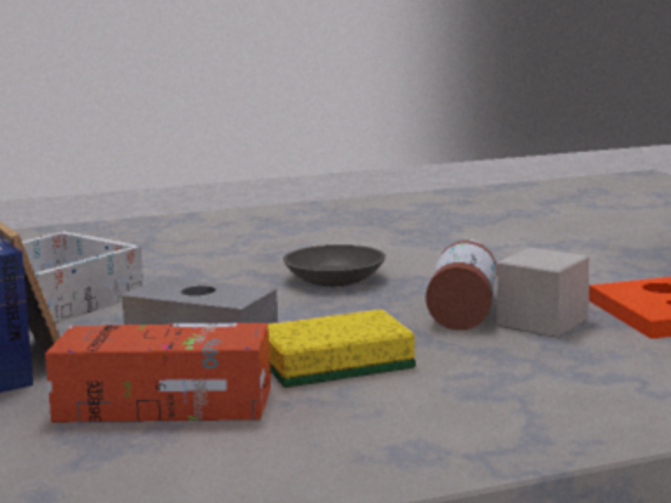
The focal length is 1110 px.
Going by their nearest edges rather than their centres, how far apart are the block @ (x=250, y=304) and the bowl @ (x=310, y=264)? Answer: 0.078m
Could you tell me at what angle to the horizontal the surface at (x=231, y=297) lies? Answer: 1°
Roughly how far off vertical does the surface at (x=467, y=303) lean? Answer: 0°
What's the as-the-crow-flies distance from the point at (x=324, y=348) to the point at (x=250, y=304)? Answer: 0.099m
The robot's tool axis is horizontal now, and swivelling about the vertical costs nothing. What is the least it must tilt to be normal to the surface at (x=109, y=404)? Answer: 0°
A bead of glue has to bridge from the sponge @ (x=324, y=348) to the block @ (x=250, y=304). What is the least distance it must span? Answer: 0.029m
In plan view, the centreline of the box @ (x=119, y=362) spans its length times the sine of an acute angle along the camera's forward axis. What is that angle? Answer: 3°
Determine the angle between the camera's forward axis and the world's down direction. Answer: 76°
